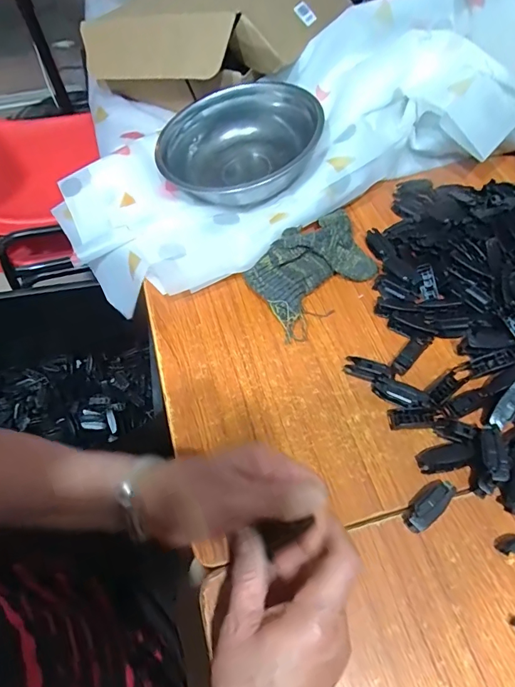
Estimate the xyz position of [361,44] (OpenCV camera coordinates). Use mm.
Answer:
(134, -387, 553)

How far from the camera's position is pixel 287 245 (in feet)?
1.526

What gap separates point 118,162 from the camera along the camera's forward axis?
0.569 m

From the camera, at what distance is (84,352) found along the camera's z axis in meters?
0.999

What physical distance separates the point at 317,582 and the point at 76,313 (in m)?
0.768

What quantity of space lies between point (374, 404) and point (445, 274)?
0.159m

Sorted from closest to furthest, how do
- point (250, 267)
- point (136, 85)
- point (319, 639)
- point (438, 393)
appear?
1. point (319, 639)
2. point (438, 393)
3. point (250, 267)
4. point (136, 85)

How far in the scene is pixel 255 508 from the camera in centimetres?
26.8

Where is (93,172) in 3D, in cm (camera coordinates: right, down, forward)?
(-22.4, -23.4, 58.5)

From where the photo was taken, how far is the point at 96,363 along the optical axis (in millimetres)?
1013

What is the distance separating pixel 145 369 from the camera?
98.1 cm

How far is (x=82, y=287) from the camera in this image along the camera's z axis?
840mm

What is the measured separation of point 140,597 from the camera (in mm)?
440

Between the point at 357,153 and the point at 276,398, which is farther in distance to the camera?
the point at 357,153

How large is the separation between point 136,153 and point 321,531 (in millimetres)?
512

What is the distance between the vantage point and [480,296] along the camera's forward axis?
43.2cm

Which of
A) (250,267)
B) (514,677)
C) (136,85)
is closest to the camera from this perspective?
(514,677)

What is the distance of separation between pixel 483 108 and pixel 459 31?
0.378 ft

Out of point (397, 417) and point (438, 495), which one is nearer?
point (438, 495)

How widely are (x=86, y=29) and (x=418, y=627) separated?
75.9cm

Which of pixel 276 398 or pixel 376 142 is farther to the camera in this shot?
pixel 376 142

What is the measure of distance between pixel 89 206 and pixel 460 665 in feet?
1.984

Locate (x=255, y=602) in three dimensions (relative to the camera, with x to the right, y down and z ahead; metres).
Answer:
(-0.001, 0.157, 0.259)
